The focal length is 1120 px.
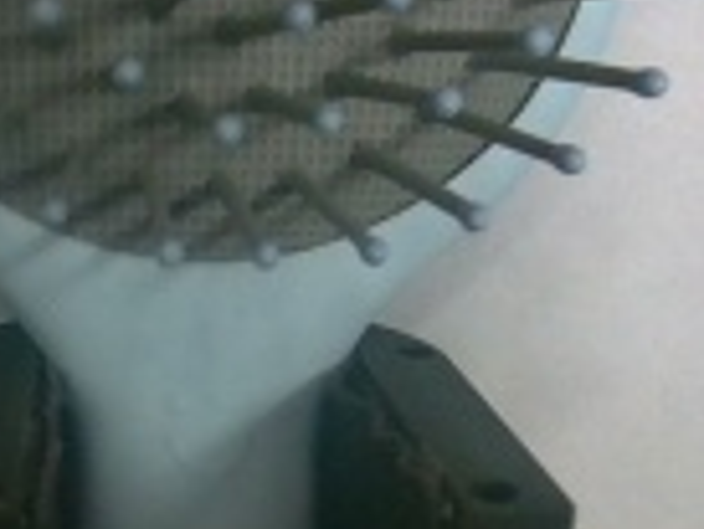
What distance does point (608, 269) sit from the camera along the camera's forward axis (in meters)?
0.118

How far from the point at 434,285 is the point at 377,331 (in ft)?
0.064

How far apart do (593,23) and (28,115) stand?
43mm

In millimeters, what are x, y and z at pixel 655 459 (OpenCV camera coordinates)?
(29, 20, 120)

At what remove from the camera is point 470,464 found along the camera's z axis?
3.02 inches

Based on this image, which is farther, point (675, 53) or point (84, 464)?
point (675, 53)

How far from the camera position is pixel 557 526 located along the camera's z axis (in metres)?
0.073

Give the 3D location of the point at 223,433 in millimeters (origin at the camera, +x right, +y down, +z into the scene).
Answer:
(-10, 13, 86)

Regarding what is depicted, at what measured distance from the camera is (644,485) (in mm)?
120

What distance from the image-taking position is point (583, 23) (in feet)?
0.301

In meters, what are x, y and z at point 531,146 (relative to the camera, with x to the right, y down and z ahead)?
(0.012, -0.008, 0.084)

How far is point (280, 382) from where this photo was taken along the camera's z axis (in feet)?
0.286

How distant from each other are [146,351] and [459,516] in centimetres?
2.7

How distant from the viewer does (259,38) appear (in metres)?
0.083

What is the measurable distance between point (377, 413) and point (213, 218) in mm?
19

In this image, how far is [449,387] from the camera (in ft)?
0.286

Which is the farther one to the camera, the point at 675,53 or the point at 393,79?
the point at 675,53

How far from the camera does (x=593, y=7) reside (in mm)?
92

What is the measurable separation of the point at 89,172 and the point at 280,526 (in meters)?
0.031

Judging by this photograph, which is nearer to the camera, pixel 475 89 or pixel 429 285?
pixel 475 89

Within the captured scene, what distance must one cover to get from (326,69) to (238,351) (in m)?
0.022
